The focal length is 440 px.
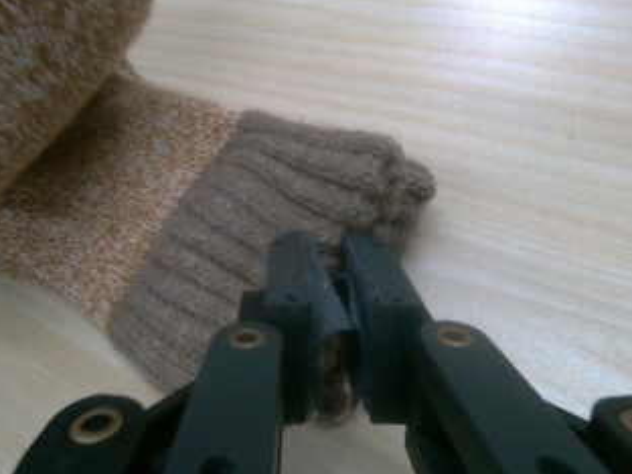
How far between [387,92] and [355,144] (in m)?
0.081

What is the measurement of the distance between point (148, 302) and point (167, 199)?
52 mm

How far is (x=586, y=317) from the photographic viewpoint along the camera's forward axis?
0.434ft

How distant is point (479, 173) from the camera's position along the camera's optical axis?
15.4 cm

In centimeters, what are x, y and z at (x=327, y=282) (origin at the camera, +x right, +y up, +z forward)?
(0.2, -1.0, 9.4)

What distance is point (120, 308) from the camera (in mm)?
129

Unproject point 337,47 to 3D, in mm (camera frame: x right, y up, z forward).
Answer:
(9, 80, 186)

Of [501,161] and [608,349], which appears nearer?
[608,349]

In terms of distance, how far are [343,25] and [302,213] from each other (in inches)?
4.77

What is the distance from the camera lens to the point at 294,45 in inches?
7.52

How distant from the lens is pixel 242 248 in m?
0.109

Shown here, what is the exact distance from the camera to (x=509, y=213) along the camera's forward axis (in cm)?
14.7

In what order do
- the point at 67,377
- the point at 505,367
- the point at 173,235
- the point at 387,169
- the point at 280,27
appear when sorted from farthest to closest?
the point at 280,27, the point at 67,377, the point at 173,235, the point at 387,169, the point at 505,367

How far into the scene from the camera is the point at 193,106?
0.581ft

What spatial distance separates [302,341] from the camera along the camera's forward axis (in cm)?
7.4

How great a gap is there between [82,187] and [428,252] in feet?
0.447

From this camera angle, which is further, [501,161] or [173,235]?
[501,161]

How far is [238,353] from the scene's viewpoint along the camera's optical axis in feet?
0.208

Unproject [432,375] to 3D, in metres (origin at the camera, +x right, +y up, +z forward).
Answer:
(0.016, -0.020, 0.064)

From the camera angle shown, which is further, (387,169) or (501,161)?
(501,161)

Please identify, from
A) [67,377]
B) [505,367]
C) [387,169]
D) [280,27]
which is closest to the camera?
[505,367]

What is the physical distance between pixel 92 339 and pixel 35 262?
0.038 meters

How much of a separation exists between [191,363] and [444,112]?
0.124 meters
